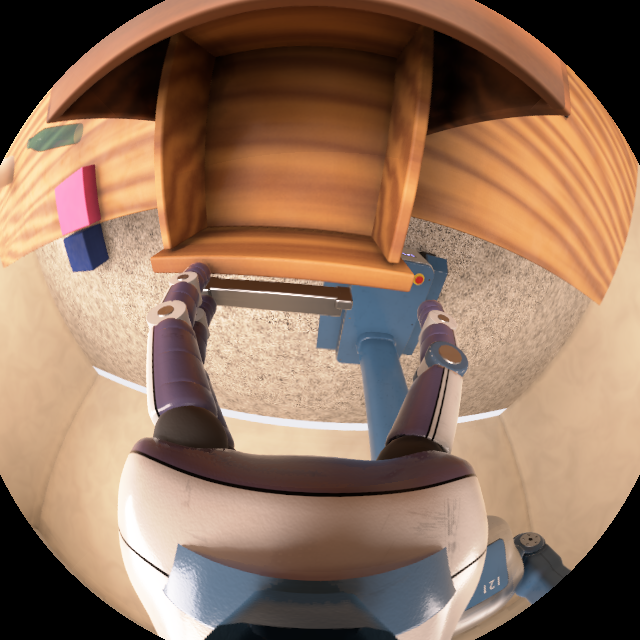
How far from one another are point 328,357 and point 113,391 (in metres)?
3.170

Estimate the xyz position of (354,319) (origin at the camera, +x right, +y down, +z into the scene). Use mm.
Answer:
(141, -2, 865)

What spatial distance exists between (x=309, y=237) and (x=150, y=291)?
148.4 cm

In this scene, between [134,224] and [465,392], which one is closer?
[134,224]

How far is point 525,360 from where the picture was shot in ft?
4.782

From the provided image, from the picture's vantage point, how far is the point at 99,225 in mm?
760

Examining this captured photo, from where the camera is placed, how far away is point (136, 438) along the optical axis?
1583mm

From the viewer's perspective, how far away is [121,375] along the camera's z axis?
6.208ft

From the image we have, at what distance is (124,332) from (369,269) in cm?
221.1

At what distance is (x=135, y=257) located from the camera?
954mm

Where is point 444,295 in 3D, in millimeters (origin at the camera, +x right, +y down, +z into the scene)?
(712, -140, 1077)

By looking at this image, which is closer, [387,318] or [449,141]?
[449,141]

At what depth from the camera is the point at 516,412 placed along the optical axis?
6.304 feet

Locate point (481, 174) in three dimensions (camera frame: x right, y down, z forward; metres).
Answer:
(0.174, -0.157, 0.146)

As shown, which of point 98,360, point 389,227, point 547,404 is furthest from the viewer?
point 98,360

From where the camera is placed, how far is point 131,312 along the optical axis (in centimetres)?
122.8

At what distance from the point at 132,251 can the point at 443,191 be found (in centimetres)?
153.5

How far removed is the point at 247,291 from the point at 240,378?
5.462 ft

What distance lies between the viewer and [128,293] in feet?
3.672

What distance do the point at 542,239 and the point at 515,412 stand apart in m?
3.363

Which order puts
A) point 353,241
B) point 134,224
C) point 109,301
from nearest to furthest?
1. point 353,241
2. point 134,224
3. point 109,301

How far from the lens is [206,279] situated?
11.1cm

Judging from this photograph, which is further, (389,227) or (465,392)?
(465,392)
